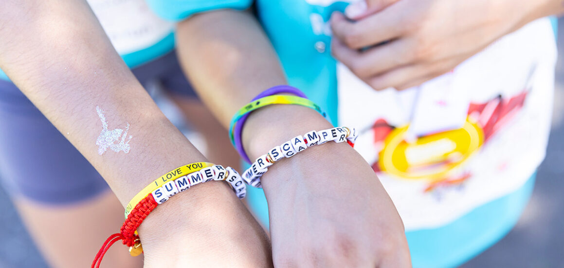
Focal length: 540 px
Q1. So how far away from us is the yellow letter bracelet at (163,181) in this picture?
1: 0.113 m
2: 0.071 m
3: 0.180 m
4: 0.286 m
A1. 4

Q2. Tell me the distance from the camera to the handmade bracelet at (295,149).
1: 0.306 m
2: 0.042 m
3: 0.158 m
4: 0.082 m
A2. 1

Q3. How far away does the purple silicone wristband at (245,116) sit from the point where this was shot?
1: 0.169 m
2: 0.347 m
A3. 2

